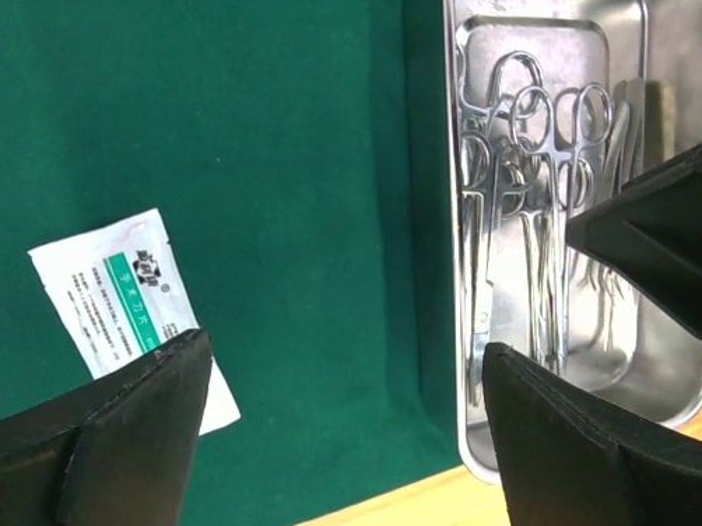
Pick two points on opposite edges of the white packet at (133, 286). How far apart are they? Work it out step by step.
True span ≈ 4.5 cm
Opposite edges: (58, 315), (176, 271)
Span in pixels = √((176 − 58)² + (315 − 271)²) = 126 px
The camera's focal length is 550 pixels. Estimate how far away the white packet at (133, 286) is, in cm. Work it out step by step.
Distance = focal length × true span / span in pixels = 550 × 4.5 / 126 = 19.6 cm
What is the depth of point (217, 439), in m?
0.230
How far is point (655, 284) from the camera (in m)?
0.209
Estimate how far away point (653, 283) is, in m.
0.209
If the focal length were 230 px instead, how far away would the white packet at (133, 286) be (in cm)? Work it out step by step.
Distance = focal length × true span / span in pixels = 230 × 4.5 / 126 = 8.2 cm
